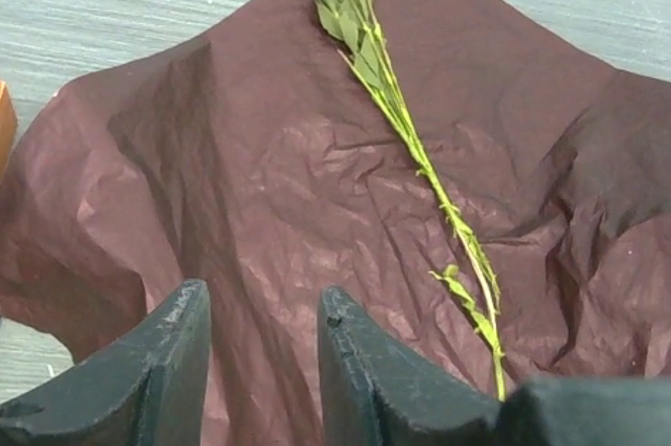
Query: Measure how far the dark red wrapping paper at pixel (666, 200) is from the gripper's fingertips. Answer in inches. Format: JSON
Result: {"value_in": 14.4}
